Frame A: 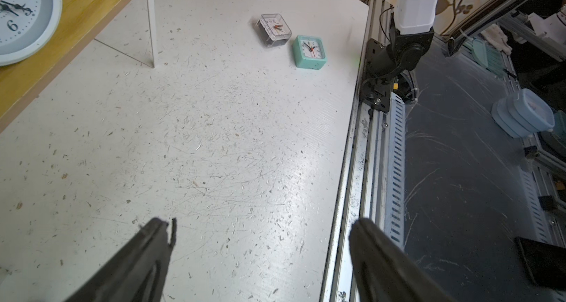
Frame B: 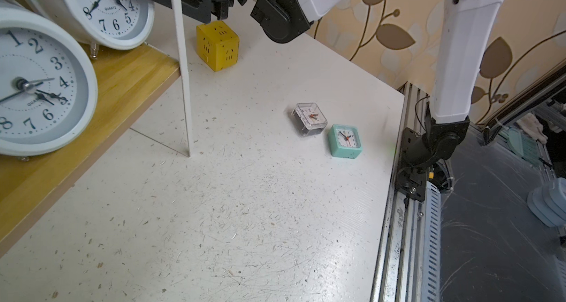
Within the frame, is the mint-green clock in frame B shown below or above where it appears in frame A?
below

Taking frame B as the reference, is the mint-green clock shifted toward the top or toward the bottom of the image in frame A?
toward the top

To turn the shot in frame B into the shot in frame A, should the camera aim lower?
yes

